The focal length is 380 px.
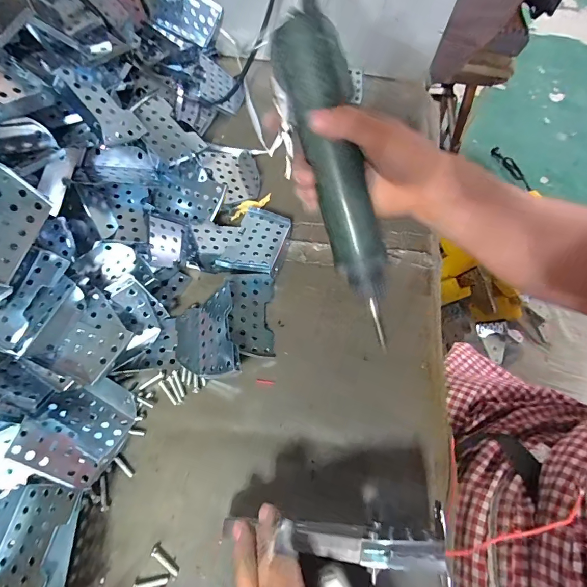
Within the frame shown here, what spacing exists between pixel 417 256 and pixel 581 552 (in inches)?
9.56

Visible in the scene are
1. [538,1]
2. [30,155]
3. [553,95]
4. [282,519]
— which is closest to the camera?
[282,519]

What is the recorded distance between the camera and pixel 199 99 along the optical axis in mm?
402

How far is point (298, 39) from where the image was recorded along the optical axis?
25.3cm

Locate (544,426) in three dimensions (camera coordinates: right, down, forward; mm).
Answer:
(265, 141, 398)

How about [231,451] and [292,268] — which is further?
[292,268]

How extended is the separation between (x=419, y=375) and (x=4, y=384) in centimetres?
31.1

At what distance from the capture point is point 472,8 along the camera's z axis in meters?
0.901

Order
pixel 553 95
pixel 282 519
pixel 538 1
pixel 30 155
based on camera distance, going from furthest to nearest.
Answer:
pixel 553 95
pixel 538 1
pixel 30 155
pixel 282 519

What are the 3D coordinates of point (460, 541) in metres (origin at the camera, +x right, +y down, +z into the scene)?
(0.152, 0.226, 0.342)

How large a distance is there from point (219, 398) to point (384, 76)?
0.435m

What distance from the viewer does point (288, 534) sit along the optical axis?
0.202 m

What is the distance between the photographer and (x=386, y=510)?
27.2 centimetres

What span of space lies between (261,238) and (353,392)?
0.152 meters

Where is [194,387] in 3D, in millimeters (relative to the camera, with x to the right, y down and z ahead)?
(-78, 74, 298)

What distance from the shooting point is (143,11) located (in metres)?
0.423

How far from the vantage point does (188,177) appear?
35.6cm

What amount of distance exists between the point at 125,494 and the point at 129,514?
0.014 metres

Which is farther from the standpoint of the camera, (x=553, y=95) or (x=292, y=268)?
(x=553, y=95)

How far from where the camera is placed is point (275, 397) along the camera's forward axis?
0.984ft

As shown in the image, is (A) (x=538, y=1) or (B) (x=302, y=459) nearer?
(B) (x=302, y=459)

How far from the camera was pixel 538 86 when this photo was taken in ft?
6.745

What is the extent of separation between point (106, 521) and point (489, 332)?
48.53 inches
